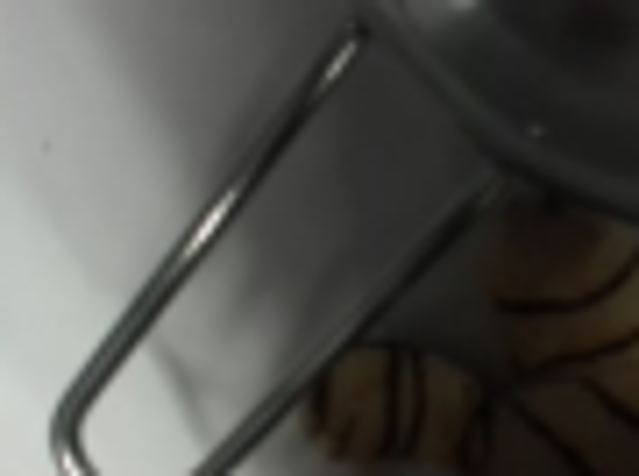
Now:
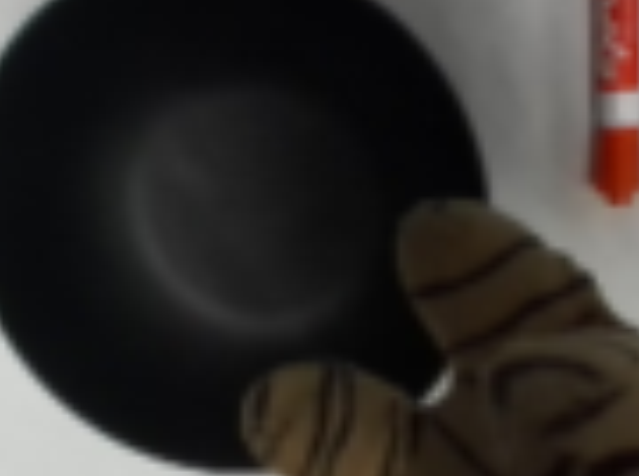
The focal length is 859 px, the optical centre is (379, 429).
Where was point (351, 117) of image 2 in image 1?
out of view
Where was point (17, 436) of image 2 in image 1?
out of view
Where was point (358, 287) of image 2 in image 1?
out of view
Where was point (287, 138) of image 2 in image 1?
out of view
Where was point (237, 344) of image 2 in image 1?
out of view
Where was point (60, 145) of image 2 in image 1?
out of view
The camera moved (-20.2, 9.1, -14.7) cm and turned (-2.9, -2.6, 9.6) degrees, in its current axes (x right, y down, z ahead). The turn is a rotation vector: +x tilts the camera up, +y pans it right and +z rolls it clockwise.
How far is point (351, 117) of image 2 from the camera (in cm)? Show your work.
Match in image 1: out of view, so can't triangulate
Depth ≈ 32.4 cm
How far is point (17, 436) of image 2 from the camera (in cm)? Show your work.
Match in image 1: out of view, so can't triangulate
Depth ≈ 38.2 cm
